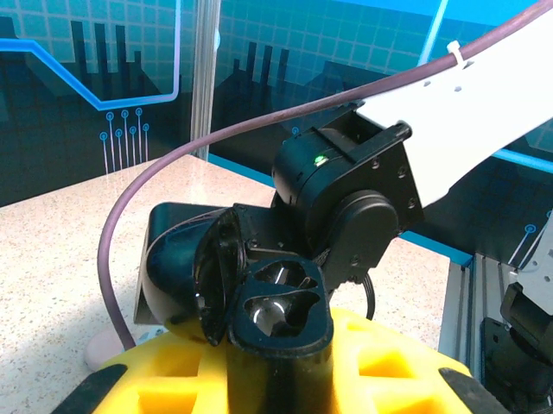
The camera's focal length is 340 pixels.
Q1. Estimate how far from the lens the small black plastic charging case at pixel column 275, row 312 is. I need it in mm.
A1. 72 millimeters

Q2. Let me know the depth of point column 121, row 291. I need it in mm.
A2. 450 millimeters

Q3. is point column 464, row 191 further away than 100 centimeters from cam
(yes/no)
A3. No

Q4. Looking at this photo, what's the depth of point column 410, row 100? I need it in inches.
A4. 6.9 inches

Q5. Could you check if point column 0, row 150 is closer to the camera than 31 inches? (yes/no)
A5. Yes

